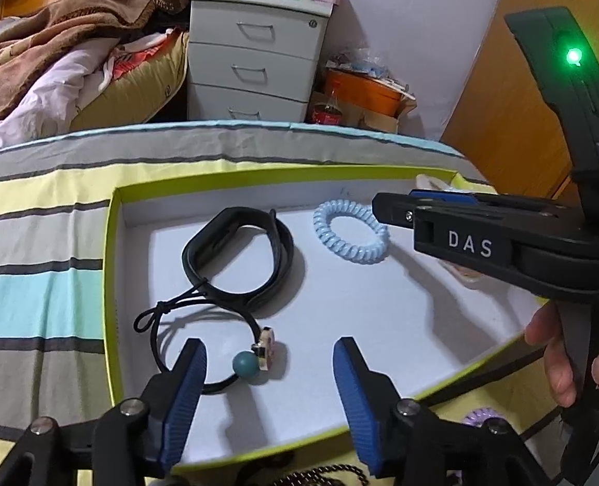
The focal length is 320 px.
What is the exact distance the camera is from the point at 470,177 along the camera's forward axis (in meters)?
0.338

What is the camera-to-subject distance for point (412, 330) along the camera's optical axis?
179 millimetres

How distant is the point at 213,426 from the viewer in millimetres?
120

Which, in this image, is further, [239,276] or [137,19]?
[137,19]

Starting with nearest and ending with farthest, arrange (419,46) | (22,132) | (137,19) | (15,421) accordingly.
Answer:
(15,421) → (22,132) → (137,19) → (419,46)

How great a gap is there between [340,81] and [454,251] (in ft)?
3.580

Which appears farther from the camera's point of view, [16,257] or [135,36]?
[135,36]

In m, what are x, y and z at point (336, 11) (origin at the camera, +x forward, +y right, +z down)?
(1.015, 0.170, -0.918)

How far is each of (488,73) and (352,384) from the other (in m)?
1.274

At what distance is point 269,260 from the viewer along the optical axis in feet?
0.617

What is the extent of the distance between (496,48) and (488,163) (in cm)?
48.4

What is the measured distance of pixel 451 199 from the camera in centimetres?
15.1

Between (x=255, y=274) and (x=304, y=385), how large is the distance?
68mm

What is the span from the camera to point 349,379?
96 mm

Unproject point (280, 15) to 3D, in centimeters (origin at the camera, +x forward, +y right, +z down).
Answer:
(69.7, -3.5, -61.3)

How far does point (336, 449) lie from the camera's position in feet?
0.415

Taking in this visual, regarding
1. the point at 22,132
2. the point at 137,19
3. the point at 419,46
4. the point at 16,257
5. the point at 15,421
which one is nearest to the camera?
the point at 15,421

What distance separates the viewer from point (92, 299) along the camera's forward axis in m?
0.144

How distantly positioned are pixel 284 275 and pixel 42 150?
25.5cm

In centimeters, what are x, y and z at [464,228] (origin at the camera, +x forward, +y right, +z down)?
(10.1, 5.8, -0.6)

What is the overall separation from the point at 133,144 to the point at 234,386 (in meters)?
0.216

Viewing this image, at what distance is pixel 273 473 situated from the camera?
110 mm

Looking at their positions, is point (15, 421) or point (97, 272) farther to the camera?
point (97, 272)
